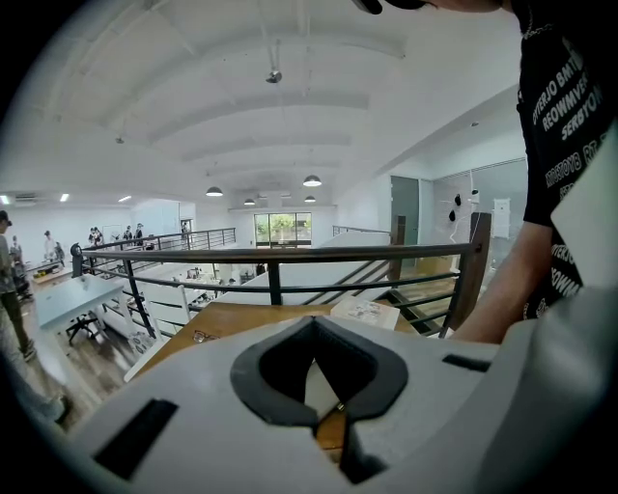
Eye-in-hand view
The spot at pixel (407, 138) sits 5.1 feet from the camera.
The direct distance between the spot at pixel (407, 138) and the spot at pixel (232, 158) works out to 16.9 feet.
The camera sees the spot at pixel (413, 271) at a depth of 11.4 feet.
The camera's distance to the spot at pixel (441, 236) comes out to 10.1 feet.
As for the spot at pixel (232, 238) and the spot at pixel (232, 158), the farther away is the spot at pixel (232, 238).
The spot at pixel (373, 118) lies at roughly 7.8 feet from the camera.
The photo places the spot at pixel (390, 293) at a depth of 7.4 feet.
